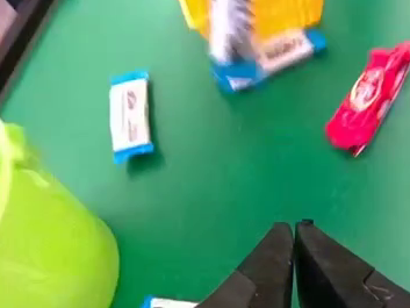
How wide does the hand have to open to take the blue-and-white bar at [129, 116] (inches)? 1.3
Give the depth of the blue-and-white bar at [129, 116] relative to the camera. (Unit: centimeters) 30.7
